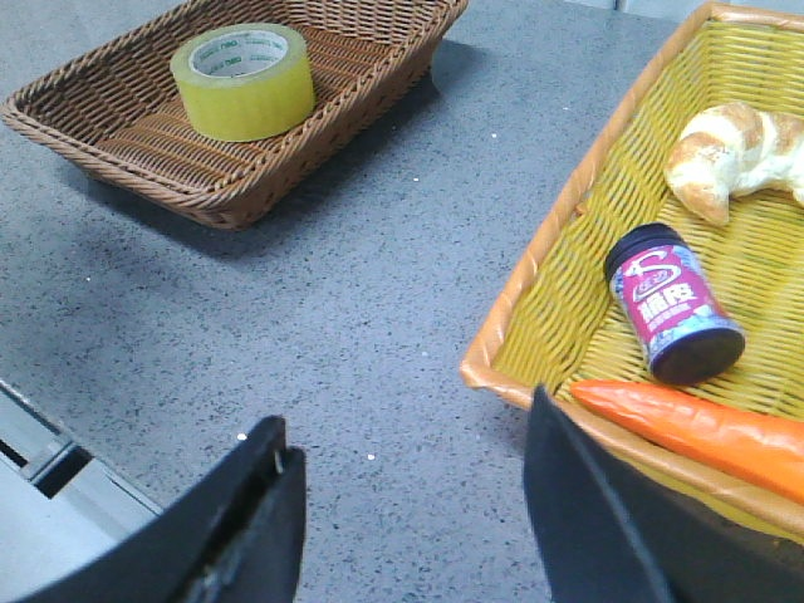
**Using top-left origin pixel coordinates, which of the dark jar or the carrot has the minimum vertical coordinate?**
the dark jar

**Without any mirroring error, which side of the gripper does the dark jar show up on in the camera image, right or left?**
right

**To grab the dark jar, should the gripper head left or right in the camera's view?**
right

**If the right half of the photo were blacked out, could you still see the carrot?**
no

